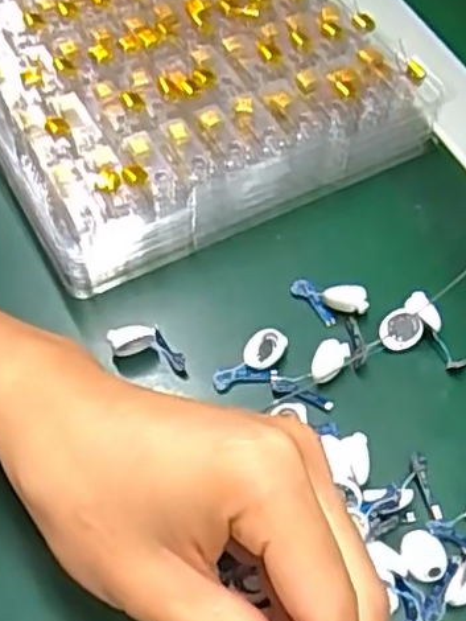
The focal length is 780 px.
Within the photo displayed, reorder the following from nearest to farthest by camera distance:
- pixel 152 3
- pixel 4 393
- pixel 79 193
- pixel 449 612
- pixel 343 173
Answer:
1. pixel 4 393
2. pixel 449 612
3. pixel 79 193
4. pixel 343 173
5. pixel 152 3

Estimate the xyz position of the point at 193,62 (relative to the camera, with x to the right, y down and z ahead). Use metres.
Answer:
(-0.019, -0.119, 0.382)

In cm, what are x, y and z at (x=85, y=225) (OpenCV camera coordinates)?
(-6.3, -3.6, 33.6)

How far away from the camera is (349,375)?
12.66 inches

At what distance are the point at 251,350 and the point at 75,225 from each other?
92 mm

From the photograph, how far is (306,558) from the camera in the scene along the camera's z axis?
0.650 ft

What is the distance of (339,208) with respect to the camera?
0.37 metres

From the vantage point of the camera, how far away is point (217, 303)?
13.62 inches

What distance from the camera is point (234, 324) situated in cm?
34.3

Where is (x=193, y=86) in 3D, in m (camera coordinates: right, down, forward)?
(-0.018, -0.103, 0.364)

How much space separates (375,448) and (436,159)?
0.16 metres

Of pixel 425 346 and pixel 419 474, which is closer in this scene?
pixel 419 474

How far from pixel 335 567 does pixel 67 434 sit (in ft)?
0.28

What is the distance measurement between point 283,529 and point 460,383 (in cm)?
14.7

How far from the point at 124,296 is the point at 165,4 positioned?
169 millimetres

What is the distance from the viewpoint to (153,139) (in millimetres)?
354

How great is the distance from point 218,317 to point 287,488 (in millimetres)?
150

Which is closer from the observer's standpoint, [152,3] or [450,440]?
[450,440]

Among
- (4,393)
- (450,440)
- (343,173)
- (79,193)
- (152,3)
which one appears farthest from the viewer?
(152,3)

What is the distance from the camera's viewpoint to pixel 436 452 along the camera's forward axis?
30.1 centimetres

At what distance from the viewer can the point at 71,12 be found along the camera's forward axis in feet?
1.32

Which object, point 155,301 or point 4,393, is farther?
point 155,301

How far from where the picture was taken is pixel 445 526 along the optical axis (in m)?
0.28
